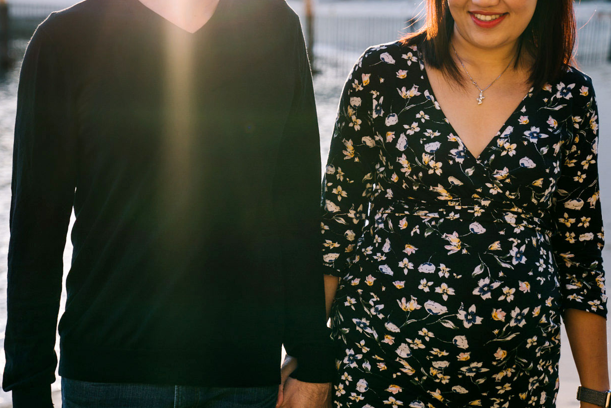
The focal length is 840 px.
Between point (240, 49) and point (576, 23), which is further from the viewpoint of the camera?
point (576, 23)

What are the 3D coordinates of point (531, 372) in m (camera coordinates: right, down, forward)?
(0.51, 0.38, 1.97)

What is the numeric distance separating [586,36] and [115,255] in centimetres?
2295

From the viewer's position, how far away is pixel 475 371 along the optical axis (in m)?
1.91

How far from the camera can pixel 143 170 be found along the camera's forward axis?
164 cm

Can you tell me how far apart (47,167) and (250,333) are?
1.75 feet

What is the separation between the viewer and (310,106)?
1.89 m

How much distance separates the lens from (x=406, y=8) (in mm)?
33199

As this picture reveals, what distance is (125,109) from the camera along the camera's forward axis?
1.63 metres

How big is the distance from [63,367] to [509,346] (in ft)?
3.19

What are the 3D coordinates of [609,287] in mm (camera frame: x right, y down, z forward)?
(2083, 570, 5936)

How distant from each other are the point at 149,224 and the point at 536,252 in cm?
89

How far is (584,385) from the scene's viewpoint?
207 centimetres

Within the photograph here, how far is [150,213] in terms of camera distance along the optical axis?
1.65 m

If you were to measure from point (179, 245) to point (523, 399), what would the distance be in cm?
88

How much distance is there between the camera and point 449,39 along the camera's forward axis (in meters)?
2.03

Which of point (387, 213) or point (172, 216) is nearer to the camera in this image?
point (172, 216)

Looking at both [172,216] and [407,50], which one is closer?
[172,216]

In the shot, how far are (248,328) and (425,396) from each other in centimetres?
48

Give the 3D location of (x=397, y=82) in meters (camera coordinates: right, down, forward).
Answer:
(0.22, -0.29, 1.96)

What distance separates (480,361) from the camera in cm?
191
